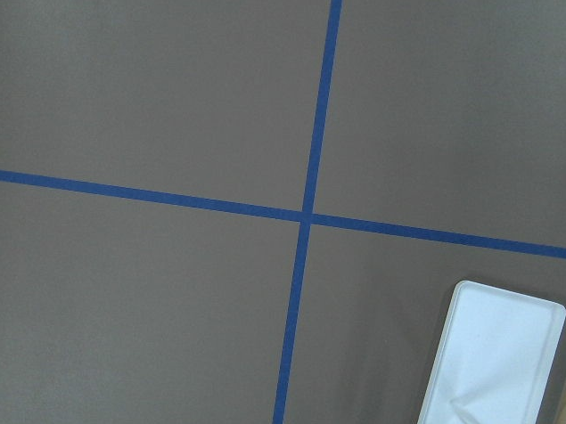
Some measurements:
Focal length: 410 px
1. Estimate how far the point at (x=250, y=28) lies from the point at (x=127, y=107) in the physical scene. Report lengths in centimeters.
13.4
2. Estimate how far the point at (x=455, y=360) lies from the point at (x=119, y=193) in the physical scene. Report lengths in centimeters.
35.1
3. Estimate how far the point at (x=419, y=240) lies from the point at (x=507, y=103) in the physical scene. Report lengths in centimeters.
15.2
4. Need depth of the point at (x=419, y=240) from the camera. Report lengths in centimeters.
38.9
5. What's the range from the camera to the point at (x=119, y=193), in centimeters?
38.6
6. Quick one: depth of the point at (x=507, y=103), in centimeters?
38.6
